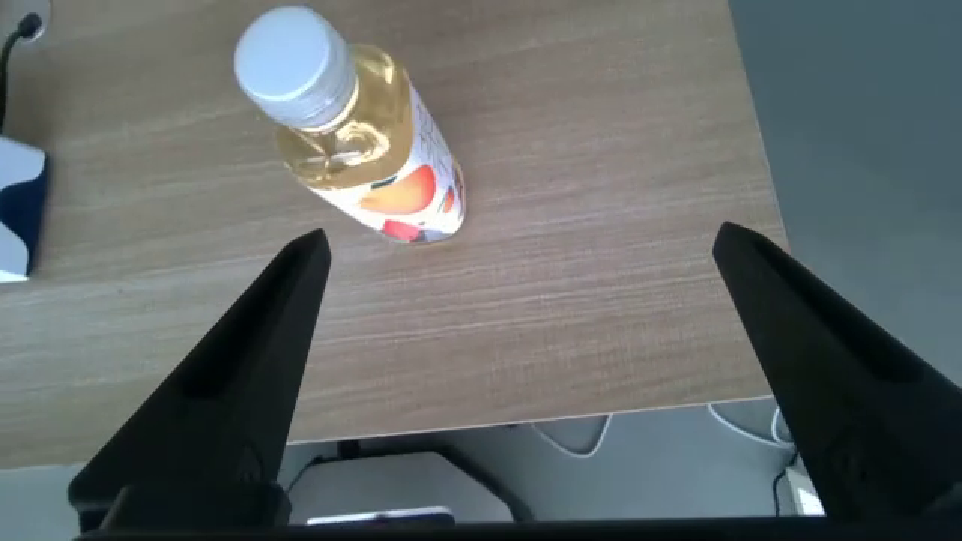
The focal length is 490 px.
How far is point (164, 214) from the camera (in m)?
0.381
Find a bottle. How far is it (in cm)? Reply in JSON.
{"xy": [363, 148], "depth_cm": 20.5}
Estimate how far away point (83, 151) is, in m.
0.408
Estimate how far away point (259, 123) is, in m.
0.384
